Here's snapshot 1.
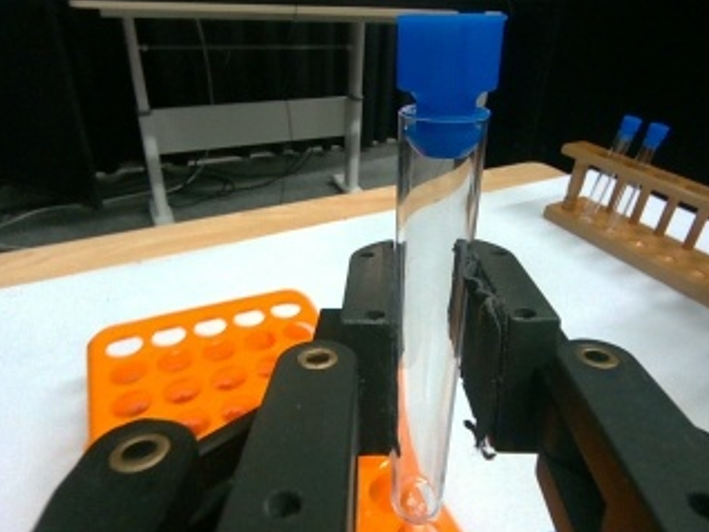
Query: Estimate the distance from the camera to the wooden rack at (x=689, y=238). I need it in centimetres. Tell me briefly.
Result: Looks like 45.6 centimeters.
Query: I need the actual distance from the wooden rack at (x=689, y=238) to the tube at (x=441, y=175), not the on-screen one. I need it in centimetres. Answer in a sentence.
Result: I'd say 50.1 centimeters.
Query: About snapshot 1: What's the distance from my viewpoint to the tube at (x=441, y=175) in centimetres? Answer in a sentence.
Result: It's roughly 6.8 centimeters from the lens.
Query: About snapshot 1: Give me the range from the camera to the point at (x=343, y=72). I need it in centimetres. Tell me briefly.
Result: Roughly 223.9 centimeters.
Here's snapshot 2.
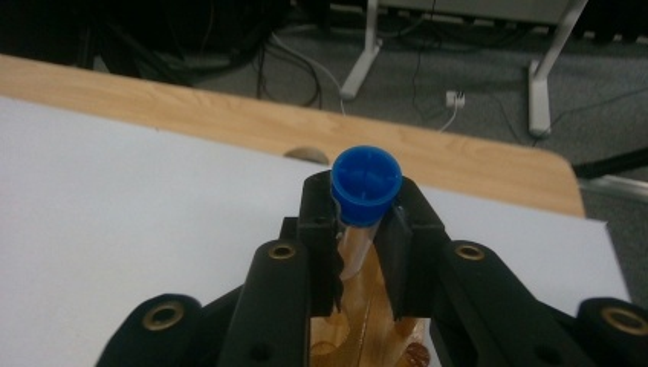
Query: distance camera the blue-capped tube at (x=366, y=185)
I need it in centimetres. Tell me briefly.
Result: About 9.4 centimeters.
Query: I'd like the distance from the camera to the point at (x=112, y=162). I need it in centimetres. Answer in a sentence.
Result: The depth is 30.8 centimeters.
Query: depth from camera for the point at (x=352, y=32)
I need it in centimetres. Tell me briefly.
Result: Somewhere near 180.4 centimeters.
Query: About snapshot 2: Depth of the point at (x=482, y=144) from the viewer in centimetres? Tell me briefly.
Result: Depth: 33.8 centimeters.
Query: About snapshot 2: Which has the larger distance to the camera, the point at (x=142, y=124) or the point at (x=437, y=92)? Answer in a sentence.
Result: It's the point at (x=437, y=92).
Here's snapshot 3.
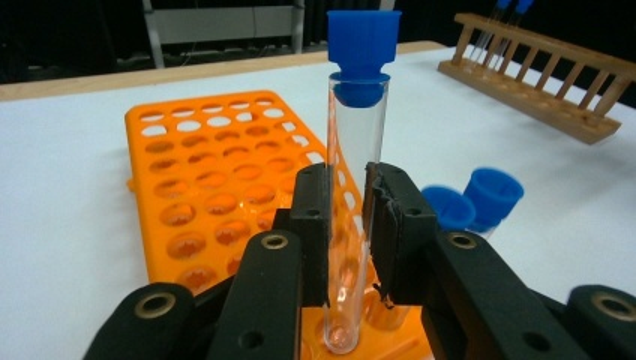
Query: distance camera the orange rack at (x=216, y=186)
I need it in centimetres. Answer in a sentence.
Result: The camera is 19.1 centimeters from the orange rack at (x=216, y=186).
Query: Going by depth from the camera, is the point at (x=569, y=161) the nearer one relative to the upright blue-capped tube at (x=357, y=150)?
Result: No.
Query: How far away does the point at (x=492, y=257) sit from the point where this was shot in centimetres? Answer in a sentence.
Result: It's about 6.5 centimeters away.
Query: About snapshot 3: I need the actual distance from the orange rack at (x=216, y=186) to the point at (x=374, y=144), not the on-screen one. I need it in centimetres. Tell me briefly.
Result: ~13.9 centimeters
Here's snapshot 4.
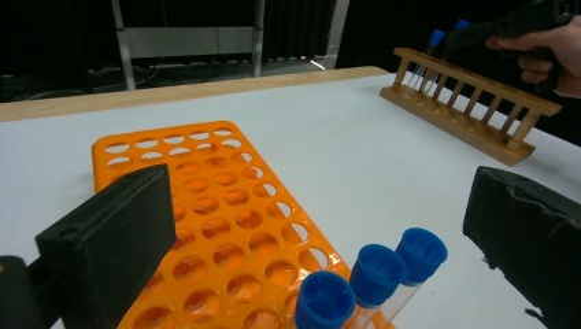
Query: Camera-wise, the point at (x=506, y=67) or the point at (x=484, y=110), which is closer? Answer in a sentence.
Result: The closer one is the point at (x=484, y=110).
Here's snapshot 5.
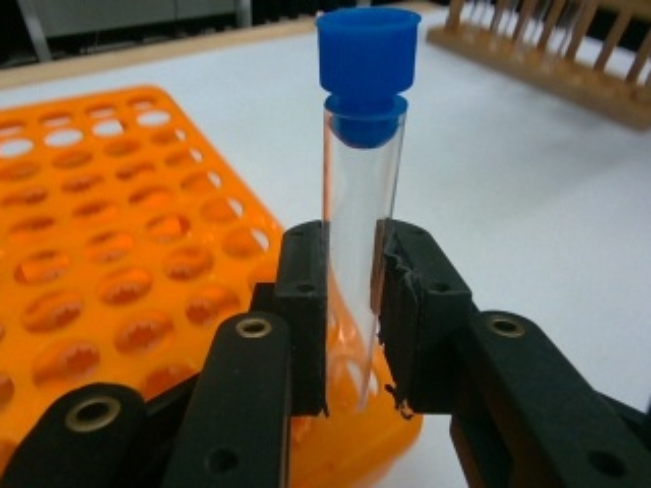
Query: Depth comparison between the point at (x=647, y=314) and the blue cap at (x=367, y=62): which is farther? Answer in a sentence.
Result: The point at (x=647, y=314), it's more distant.
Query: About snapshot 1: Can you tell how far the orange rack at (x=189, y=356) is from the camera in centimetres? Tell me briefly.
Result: Around 26.5 centimeters.
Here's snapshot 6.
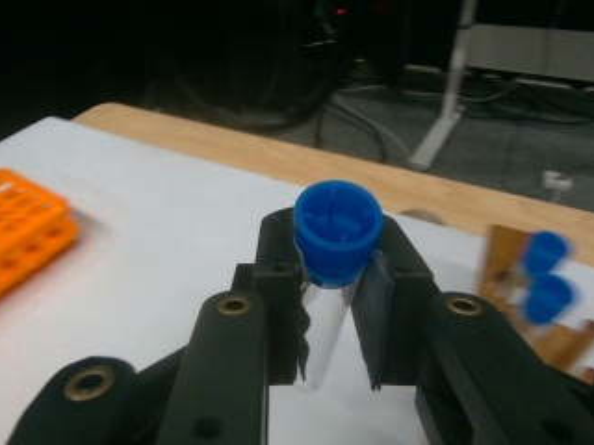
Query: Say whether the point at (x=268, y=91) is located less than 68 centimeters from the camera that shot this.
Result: No.
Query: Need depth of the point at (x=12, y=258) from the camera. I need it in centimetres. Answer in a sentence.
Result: Its depth is about 33.6 centimeters.
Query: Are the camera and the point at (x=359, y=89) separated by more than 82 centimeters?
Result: Yes.
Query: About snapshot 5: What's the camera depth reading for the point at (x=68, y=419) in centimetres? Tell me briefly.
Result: Depth: 5.5 centimeters.
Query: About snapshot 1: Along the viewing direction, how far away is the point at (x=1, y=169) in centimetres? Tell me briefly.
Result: Approximately 168.1 centimeters.
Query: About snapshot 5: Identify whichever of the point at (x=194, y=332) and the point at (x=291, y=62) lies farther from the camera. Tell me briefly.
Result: Probably the point at (x=291, y=62).
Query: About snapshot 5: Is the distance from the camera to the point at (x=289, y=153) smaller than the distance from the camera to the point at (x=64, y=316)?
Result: No.
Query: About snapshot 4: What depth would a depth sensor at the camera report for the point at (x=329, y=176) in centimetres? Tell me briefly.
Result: Around 32.9 centimeters.
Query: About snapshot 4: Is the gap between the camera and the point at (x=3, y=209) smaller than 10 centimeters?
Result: No.
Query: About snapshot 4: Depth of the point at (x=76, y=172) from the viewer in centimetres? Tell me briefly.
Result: Estimated at 28.0 centimeters.
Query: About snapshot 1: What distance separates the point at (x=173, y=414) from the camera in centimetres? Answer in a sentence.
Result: The depth is 22.8 centimeters.
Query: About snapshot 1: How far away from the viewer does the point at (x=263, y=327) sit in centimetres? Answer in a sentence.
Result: It's 28.5 centimeters away.
